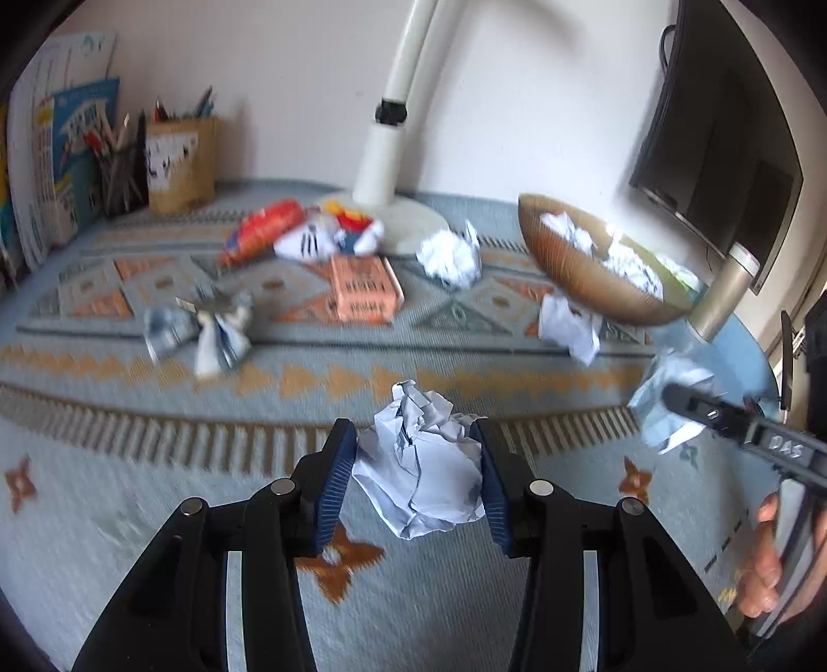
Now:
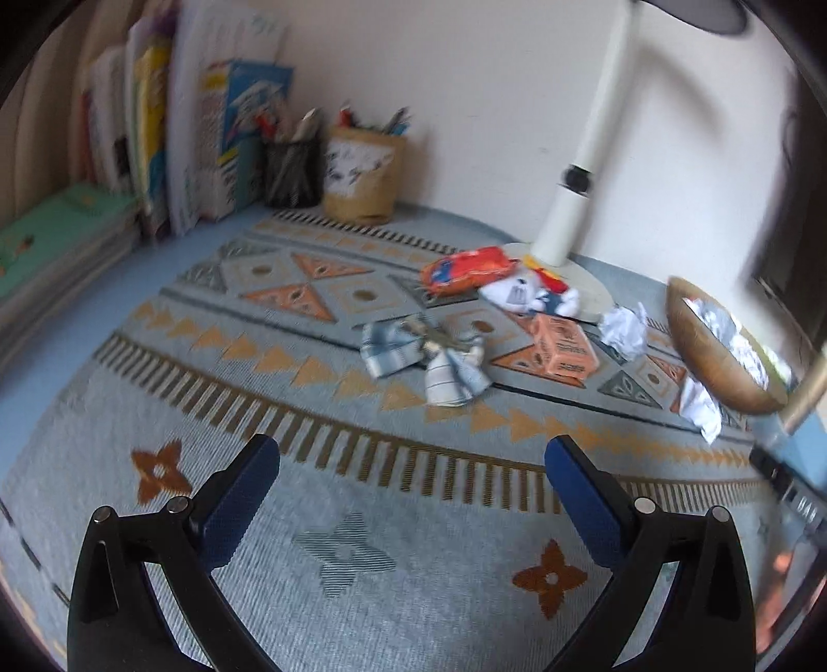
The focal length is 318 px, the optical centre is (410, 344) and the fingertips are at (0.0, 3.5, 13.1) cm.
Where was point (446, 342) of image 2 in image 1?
[216, 309]
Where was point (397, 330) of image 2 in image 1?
[175, 309]
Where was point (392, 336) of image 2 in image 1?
[168, 316]
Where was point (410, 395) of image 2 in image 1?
[181, 371]
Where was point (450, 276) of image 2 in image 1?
[238, 241]
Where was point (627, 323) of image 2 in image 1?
[449, 248]
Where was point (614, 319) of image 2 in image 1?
[434, 245]
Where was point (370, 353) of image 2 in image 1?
[149, 338]
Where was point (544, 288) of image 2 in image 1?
[341, 229]
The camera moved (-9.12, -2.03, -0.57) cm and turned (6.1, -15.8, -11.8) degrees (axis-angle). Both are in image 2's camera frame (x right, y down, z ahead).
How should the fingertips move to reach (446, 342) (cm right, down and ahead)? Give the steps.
Match in image 1: (216, 309)
Lens distortion: too large to triangulate
Depth ≈ 21.1 cm
Right of the camera = (x − centre x) × depth ÷ focal length = (446 − 410) × 21.1 ÷ 318 = 2.4 cm
Down from the camera = (y − centre y) × depth ÷ focal length = (342 − 344) × 21.1 ÷ 318 = -0.1 cm
From the fingertips = (right, down, depth) − fingertips = (2.4, -0.1, 21.1) − (0.0, 3.5, 13.1) = (2.4, -3.6, 8.0) cm
If I closed now, would that point be between the fingertips? no
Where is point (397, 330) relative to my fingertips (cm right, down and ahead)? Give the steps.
Match in image 1: (175, 309)
Lens distortion: too large to triangulate
Depth ≈ 20.8 cm
Right of the camera = (x − centre x) × depth ÷ focal length = (397 − 410) × 20.8 ÷ 318 = -0.9 cm
Down from the camera = (y − centre y) × depth ÷ focal length = (330 − 344) × 20.8 ÷ 318 = -0.9 cm
From the fingertips = (right, down, depth) − fingertips = (-0.9, -0.9, 20.8) − (0.0, 3.5, 13.1) = (-0.9, -4.4, 7.7) cm
If I closed now, would that point be between the fingertips? no
